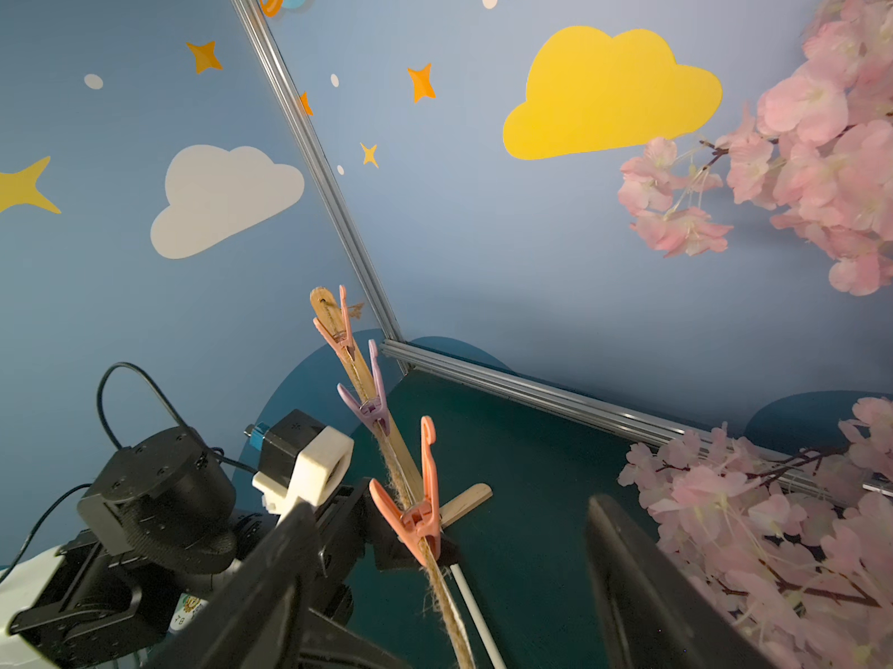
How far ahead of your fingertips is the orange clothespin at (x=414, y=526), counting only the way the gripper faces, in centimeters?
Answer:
7.0 cm.
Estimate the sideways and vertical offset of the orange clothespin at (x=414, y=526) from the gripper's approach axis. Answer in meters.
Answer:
0.016 m to the left, then 0.098 m down.
